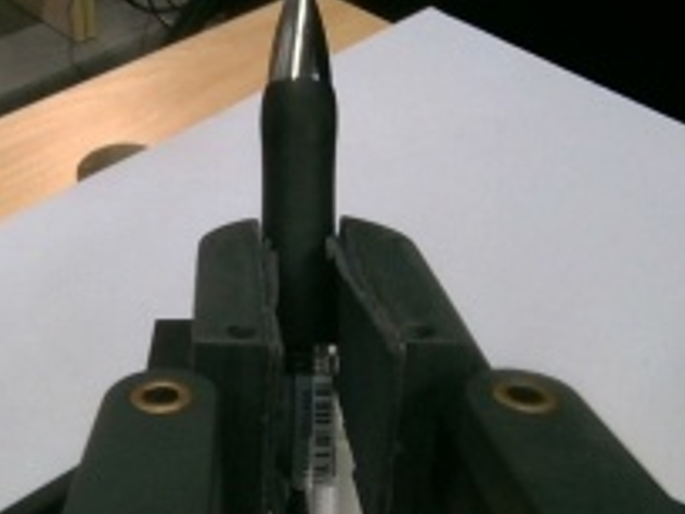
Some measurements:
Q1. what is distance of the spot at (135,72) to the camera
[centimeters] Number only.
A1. 44.4

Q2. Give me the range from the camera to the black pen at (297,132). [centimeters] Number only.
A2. 9.4

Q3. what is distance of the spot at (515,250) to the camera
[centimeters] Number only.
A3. 34.7

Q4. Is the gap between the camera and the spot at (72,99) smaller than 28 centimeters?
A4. No.

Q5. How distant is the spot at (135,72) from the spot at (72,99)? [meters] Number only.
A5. 0.048

